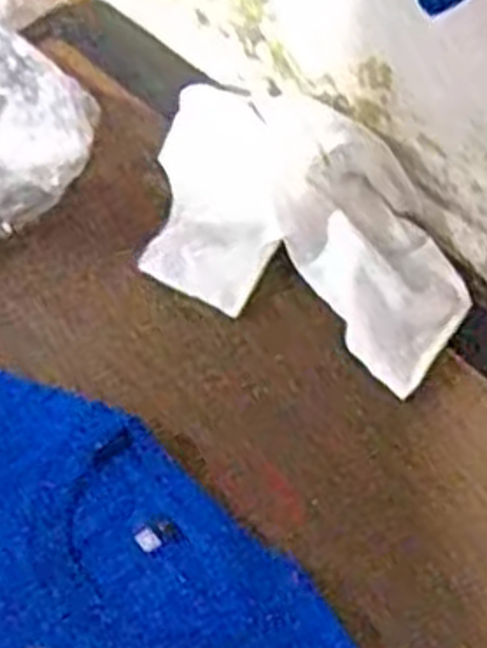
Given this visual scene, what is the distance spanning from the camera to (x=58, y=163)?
2.513ft

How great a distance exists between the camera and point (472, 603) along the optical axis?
0.627 meters

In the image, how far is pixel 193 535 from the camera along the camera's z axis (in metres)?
0.639

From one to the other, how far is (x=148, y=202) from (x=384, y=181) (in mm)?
167

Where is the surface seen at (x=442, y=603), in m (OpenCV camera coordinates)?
(0.117, 0.165, 0.628)

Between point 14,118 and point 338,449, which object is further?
point 14,118

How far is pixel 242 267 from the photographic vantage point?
2.462 feet

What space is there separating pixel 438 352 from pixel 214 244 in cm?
17.1

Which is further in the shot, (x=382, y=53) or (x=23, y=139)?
(x=23, y=139)

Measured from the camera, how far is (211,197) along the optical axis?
777 millimetres

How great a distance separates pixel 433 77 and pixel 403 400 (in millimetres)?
202

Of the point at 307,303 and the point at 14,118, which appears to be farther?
the point at 14,118

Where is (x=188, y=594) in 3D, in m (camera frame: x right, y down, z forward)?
(-0.032, 0.157, 0.624)

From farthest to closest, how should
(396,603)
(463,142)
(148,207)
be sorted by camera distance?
(148,207) > (463,142) > (396,603)

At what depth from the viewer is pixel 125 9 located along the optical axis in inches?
35.79

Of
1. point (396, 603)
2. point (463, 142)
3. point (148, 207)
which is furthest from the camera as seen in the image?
point (148, 207)

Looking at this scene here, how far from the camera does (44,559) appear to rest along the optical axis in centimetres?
63.7

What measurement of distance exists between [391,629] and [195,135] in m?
0.384

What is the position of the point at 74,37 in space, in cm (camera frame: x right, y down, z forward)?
(-13.4, -22.7, 90.8)

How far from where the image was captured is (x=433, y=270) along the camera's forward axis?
745 mm

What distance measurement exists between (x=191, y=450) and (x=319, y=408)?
0.086 meters

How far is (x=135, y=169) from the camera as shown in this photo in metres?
0.795

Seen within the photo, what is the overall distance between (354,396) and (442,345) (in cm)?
6.9
